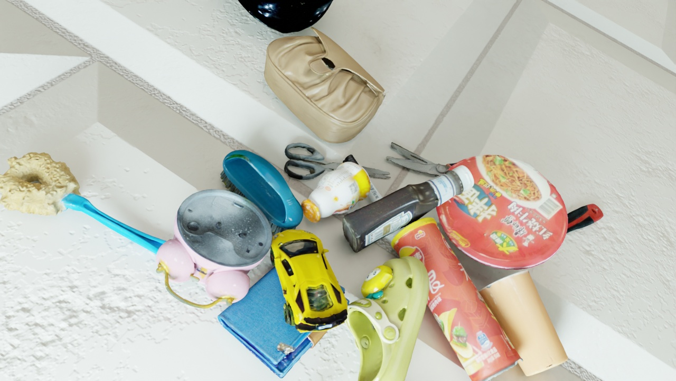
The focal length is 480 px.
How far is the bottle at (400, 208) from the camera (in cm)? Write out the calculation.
Edges: (345, 237), (470, 170)
Real size: about 19.8 cm
Size in the image = sqrt((470 - 345)^2 + (237 - 170)^2) = 142 px
Depth = focal length * real size / size in the image = 480 * 19.8 / 142 = 66.9 cm
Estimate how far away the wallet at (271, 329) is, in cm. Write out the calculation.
Edges: (232, 303), (290, 369)
Real size: about 10.6 cm
Size in the image = sqrt((290 - 232)^2 + (369 - 303)^2) = 88 px
Depth = focal length * real size / size in the image = 480 * 10.6 / 88 = 57.8 cm
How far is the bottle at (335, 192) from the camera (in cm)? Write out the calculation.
Edges: (303, 215), (367, 172)
Real size: about 10.9 cm
Size in the image = sqrt((367 - 303)^2 + (215 - 172)^2) = 77 px
Depth = focal length * real size / size in the image = 480 * 10.9 / 77 = 67.9 cm
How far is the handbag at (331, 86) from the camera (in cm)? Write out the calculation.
Edges: (274, 40), (363, 129)
Real size: about 20.9 cm
Size in the image = sqrt((363 - 274)^2 + (129 - 40)^2) = 126 px
Depth = focal length * real size / size in the image = 480 * 20.9 / 126 = 79.6 cm
